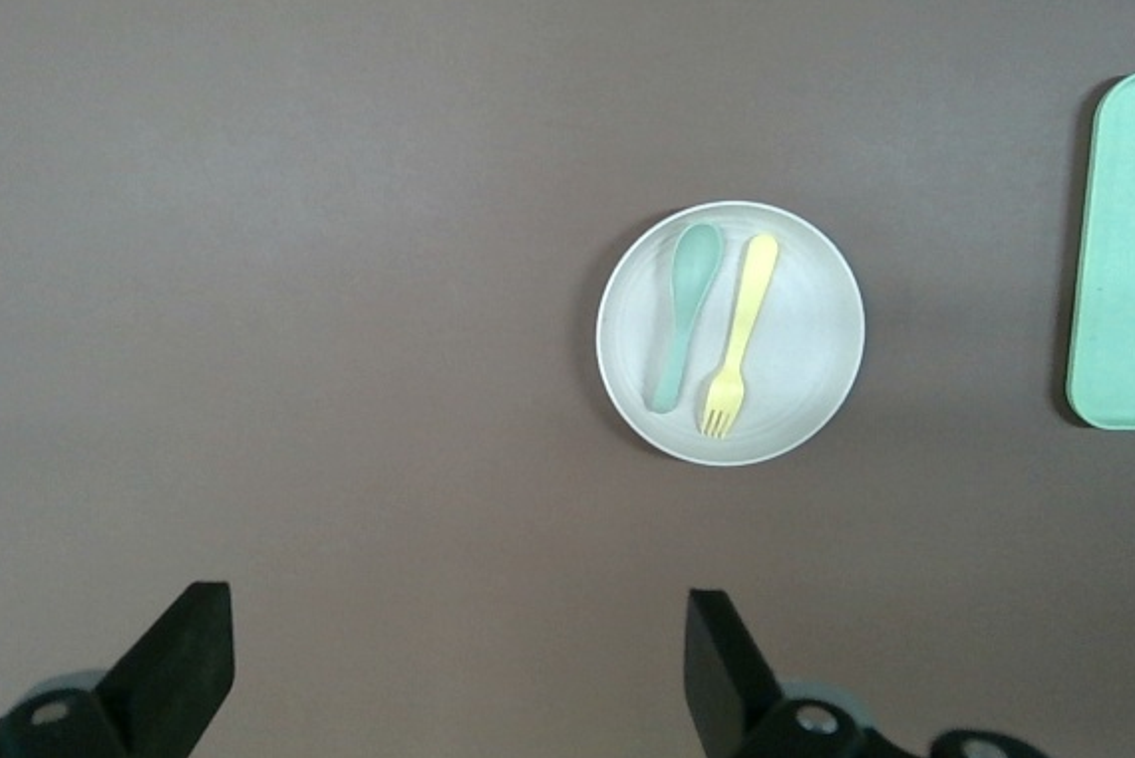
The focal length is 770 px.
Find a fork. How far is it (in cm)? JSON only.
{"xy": [726, 392], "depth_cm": 58.8}
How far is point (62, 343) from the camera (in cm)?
60.5
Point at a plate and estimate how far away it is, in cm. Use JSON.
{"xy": [806, 351], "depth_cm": 59.2}
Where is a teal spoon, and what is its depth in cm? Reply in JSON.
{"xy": [698, 251], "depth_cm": 57.5}
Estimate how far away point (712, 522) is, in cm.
61.4
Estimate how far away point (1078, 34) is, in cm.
55.8
